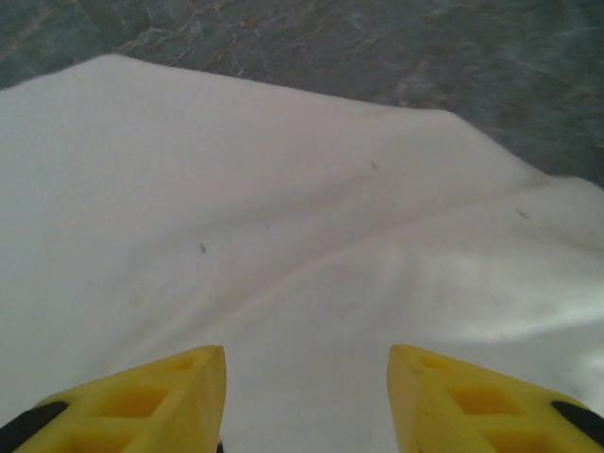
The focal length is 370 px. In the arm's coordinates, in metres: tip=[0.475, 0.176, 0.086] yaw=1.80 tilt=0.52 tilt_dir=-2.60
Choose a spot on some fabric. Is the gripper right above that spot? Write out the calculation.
Fabric: pixel (305, 231)
Where the gripper would land: (333, 311)
Offset right in the picture ≈ -0.012 m
Offset up in the picture ≈ 0.034 m
Picture right, in the arm's axes = (cos(yaw), sin(yaw)) = (cos(1.80), sin(1.80)) = (-0.227, 0.974)
Picture up, in the arm's axes = (-sin(yaw), cos(yaw)) = (-0.974, -0.227)
Move = offset right × picture right + offset up × picture up = -0.012 × (-0.227, 0.974) + 0.034 × (-0.974, -0.227) = (-0.030, -0.019) m
Goal = tip + move = (0.475, 0.176) + (-0.030, -0.019) = (0.445, 0.157) m
Length of the move = √((-0.030)² + (-0.019)²) = 0.036 m
Lined up (within 0.02 m)? 0.036 ≥ 0.02, so no
